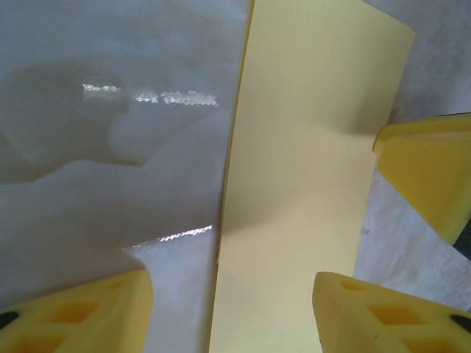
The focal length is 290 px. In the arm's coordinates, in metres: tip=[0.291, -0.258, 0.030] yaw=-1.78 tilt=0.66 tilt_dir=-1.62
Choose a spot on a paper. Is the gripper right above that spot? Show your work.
Paper: pixel (326, 60)
Spot straight below the gripper: (207, 261)
Offset right in the picture: about 0.053 m
Offset up in the picture: about 0.068 m
Picture right, in the arm's axes = (cos(yaw), sin(yaw)) = (cos(-1.78), sin(-1.78)) = (-0.208, -0.978)
Picture up, in the arm's axes = (-sin(yaw), cos(yaw)) = (0.978, -0.208)
Move = offset right * picture right + offset up * picture up = 0.053 * (-0.208, -0.978) + 0.068 * (0.978, -0.208) = (0.055, -0.066) m
New position = tip + move = (0.291, -0.258) + (0.055, -0.066) = (0.346, -0.324) m
Distance to move = sqrt(0.055^2 + (-0.066)^2) = 0.086 m
Lined up (within 0.02 m)? 0.086 >= 0.02, so no
